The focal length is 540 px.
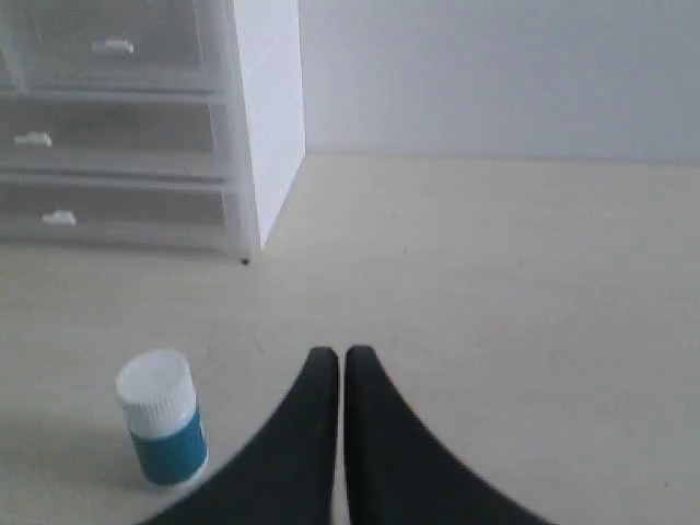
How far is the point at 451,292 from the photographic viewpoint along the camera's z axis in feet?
1.455

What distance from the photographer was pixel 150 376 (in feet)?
0.910

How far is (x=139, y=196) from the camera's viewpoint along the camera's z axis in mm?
468

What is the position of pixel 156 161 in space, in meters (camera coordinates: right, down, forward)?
(-0.159, -0.065, 0.450)

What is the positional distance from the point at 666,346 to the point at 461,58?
0.362 meters

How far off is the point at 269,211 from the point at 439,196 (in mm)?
190

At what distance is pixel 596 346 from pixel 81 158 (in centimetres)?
43.0

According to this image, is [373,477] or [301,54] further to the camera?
[301,54]

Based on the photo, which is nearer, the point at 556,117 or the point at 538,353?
the point at 538,353

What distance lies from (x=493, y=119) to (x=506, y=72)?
5.5 centimetres

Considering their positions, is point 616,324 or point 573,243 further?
point 573,243

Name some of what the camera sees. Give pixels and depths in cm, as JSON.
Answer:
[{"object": "bottle", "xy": [164, 418], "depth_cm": 27.3}]

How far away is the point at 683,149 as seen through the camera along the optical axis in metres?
0.626

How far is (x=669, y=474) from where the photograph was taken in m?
0.301

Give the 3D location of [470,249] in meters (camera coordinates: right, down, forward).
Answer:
(0.113, 0.010, 0.498)

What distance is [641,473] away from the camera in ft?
0.993

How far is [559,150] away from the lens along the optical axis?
643 mm

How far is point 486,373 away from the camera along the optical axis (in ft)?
1.204
